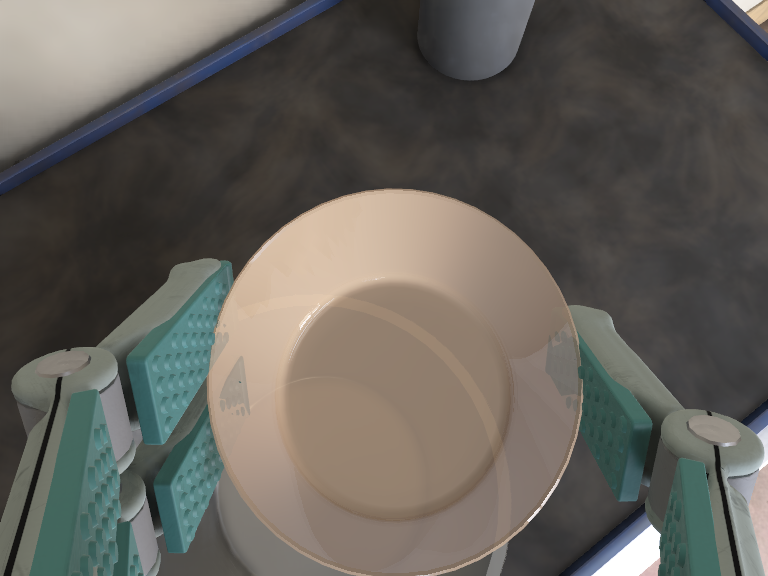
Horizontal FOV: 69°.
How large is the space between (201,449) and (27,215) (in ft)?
1.264

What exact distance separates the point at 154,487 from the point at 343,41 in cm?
43.1

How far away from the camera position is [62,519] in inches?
2.38

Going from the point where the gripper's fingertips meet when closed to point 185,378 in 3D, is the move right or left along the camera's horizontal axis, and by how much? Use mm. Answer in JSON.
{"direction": "left", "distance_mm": 40}

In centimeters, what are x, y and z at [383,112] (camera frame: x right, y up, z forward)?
(0.0, 13.8, 44.3)

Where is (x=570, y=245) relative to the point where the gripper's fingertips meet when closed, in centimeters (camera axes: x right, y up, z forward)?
(13.5, 5.0, 28.2)

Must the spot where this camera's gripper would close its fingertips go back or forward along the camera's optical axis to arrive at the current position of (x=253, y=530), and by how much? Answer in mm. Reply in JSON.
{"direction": "forward", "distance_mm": 135}

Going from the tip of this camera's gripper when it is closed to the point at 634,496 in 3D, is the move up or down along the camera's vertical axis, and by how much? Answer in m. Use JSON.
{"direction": "down", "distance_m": 0.019}

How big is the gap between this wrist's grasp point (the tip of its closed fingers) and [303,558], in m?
0.175

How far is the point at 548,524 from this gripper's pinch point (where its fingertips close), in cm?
28.4

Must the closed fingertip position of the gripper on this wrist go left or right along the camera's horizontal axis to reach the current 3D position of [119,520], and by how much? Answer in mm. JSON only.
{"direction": "left", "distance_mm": 47}

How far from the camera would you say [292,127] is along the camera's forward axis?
43.9 centimetres

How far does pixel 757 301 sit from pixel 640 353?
0.097 metres

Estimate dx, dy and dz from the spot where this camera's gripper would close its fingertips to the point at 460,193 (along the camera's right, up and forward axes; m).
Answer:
(0.055, 0.090, 0.293)

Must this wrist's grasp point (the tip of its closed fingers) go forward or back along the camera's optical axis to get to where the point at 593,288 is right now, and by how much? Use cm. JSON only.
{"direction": "forward", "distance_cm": 27.3}

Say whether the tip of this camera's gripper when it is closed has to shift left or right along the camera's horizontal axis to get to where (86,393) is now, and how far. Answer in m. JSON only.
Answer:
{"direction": "left", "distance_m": 0.046}

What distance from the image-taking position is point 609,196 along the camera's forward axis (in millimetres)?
425

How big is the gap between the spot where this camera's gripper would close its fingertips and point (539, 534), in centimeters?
28.3

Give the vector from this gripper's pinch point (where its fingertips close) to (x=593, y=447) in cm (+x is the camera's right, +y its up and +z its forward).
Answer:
(4.0, -1.3, -1.9)

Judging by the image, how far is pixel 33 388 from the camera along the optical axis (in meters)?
0.083
